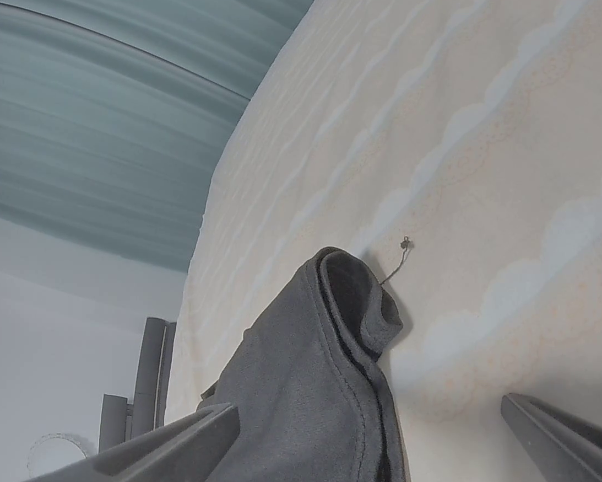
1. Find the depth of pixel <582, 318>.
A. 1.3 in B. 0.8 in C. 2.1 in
C
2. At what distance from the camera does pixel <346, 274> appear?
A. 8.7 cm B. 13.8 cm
B
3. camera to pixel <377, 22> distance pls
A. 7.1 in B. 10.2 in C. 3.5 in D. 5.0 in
B
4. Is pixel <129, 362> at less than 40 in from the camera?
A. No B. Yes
A
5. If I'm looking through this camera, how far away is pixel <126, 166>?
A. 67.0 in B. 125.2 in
A
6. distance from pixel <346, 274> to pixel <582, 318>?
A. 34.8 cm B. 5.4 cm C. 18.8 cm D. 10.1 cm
D
